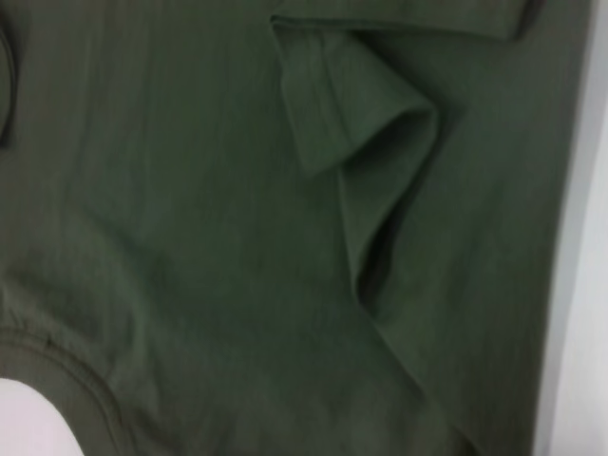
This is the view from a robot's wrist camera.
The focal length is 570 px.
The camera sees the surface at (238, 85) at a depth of 27.3 cm.
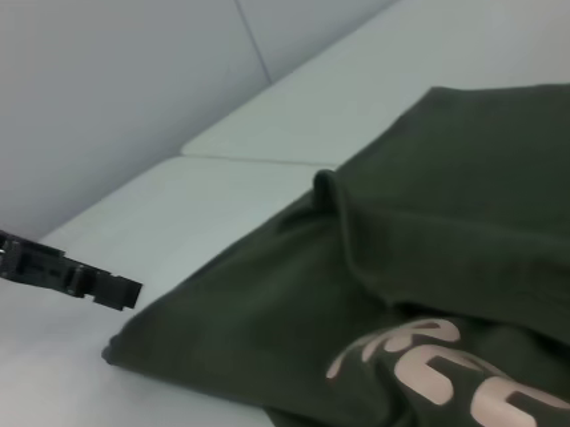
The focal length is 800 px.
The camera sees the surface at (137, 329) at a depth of 55.9 cm.
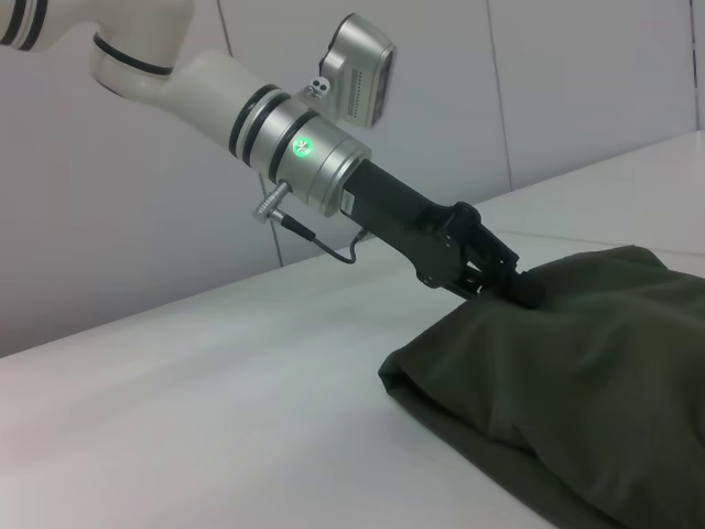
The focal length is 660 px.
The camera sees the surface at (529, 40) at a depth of 104.2 cm.
